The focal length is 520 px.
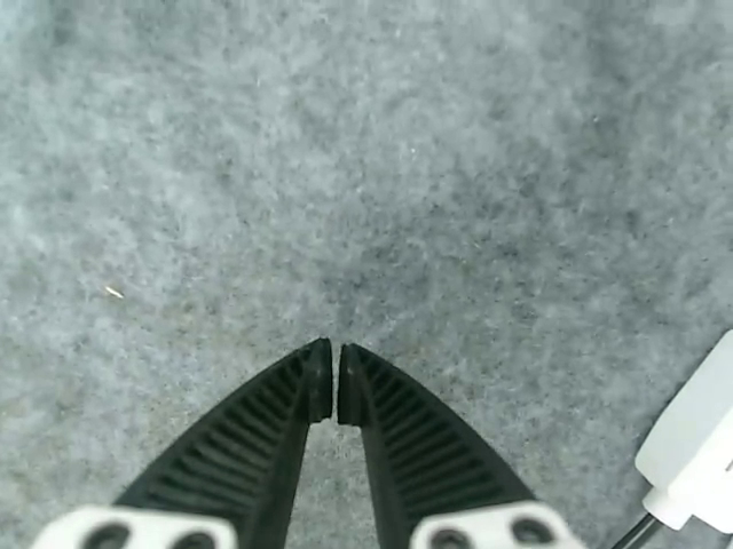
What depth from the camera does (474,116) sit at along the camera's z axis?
12.9 centimetres

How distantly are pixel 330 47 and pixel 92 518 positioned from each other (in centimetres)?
10.6

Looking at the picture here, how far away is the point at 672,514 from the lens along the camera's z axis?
146 millimetres

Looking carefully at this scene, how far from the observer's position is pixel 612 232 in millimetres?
138

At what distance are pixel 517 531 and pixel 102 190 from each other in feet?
0.379

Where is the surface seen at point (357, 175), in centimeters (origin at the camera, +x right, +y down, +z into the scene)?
(-0.1, -2.4, 13.1)

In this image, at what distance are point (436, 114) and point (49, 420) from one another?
130mm

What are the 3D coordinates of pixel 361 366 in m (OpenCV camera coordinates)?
(0.000, 0.022, 0.118)

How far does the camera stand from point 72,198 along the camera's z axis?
0.418 ft

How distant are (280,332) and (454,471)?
0.066 meters

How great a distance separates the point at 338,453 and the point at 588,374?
0.074 meters

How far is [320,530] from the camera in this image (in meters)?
0.153

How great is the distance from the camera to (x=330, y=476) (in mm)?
149

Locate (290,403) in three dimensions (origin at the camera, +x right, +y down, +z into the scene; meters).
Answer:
(-0.015, 0.027, 0.106)

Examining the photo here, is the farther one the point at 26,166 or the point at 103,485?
the point at 103,485

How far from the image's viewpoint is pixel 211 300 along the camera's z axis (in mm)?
135

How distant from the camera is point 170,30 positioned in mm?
120

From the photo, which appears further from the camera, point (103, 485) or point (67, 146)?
point (103, 485)

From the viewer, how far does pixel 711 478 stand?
13.6cm

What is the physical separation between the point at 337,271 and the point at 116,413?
0.233 ft

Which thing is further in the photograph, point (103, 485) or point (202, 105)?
point (103, 485)
